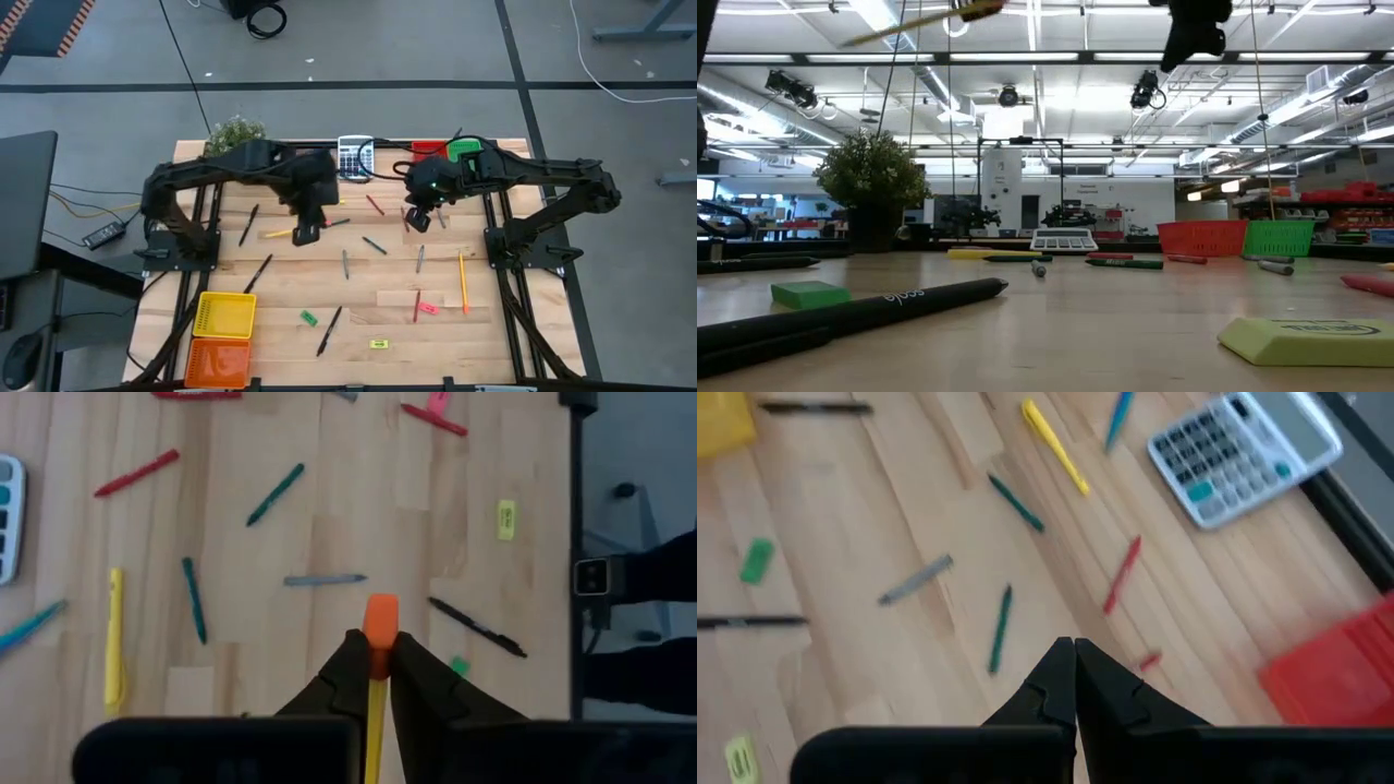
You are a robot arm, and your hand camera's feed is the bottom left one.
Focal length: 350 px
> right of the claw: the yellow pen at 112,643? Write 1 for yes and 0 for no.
0
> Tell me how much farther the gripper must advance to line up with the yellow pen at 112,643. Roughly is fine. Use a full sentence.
The remaining forward travel before the fingers are even with the yellow pen at 112,643 is 0.19 m.
